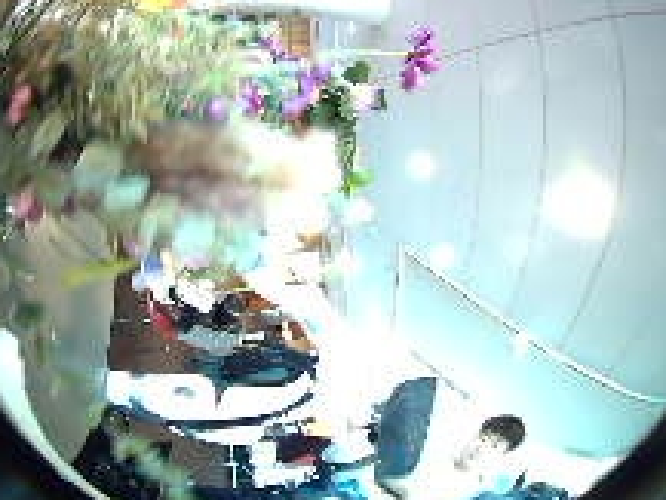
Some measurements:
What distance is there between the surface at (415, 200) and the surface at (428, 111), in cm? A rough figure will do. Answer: 109 centimeters
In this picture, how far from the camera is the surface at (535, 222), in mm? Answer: 1419 millimeters
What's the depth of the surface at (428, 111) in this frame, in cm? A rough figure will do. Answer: 211 centimeters
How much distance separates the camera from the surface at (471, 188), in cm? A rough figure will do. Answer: 192 centimeters
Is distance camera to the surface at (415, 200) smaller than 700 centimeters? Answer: yes
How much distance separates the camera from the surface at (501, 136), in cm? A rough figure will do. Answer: 143 centimeters
